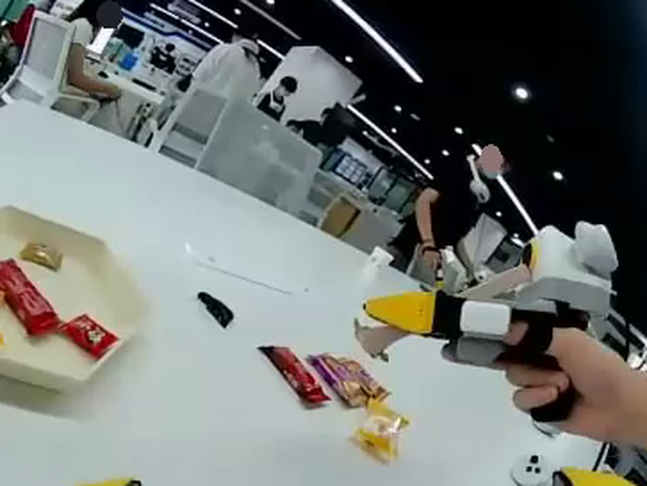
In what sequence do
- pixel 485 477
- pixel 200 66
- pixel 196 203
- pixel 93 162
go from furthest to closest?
1. pixel 200 66
2. pixel 196 203
3. pixel 93 162
4. pixel 485 477

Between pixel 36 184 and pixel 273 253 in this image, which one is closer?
pixel 36 184

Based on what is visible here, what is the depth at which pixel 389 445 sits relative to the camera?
0.34 metres

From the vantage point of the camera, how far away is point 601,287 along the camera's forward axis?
0.22 metres

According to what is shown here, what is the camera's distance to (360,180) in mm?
5314

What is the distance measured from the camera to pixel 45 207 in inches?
14.80

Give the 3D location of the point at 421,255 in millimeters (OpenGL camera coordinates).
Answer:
(476, -54, -1787)

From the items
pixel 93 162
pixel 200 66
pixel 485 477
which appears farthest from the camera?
pixel 200 66

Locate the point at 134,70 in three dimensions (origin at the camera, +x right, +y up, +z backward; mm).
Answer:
(-3004, 2887, -5044)

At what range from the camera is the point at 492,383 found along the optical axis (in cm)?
88.3

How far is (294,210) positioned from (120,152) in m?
0.72

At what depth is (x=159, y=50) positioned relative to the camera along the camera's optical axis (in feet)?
17.09

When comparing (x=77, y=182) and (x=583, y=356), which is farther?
(x=77, y=182)

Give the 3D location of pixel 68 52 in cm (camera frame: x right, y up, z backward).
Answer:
(-125.3, 100.8, -137.2)

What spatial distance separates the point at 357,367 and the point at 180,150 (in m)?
1.79

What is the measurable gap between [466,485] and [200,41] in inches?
259.63

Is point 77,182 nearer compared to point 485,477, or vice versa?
point 485,477

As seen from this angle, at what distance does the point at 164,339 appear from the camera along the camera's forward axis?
0.32m

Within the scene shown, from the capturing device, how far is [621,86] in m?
2.28

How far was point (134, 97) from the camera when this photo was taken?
7.551 feet

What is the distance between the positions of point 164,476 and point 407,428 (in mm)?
328

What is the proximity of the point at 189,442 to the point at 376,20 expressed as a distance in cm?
465.6

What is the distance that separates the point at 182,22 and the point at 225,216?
6164mm
